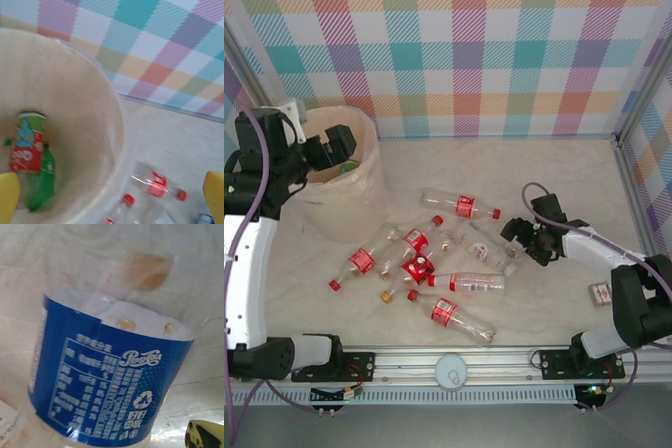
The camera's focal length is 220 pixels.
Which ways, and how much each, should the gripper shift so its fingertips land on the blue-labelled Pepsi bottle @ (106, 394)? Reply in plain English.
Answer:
Looks like 1 centimeter to the right, 3 centimeters up and 1 centimeter back.
